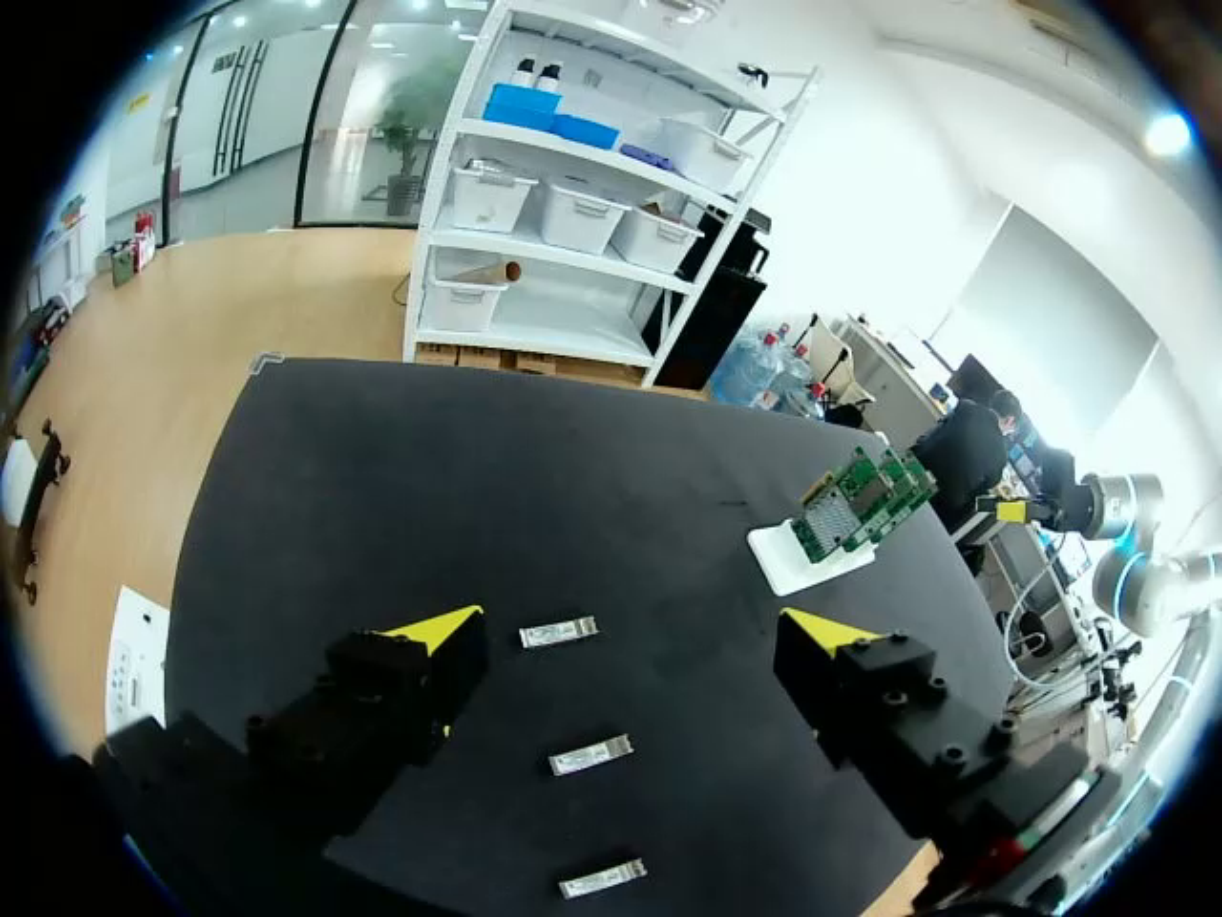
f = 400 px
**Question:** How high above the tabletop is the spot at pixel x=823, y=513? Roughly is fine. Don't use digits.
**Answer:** seventy-five millimetres

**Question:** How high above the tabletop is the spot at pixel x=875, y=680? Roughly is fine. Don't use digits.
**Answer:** two hundred twenty-six millimetres

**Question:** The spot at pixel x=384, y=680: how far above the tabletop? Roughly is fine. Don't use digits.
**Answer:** one hundred eighty-seven millimetres

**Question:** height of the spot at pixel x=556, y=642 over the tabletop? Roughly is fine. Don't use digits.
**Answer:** zero millimetres

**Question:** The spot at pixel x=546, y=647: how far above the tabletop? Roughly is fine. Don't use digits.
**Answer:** zero millimetres

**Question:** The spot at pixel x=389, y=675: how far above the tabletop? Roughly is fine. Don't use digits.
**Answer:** one hundred eighty-eight millimetres

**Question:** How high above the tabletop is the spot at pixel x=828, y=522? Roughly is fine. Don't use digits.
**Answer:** seventy-four millimetres

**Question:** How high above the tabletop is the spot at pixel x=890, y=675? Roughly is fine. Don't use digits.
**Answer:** two hundred twenty-seven millimetres

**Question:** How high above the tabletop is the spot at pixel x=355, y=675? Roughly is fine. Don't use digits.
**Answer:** one hundred eighty-three millimetres

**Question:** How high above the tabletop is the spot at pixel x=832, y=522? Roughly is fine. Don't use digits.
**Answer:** seventy-nine millimetres

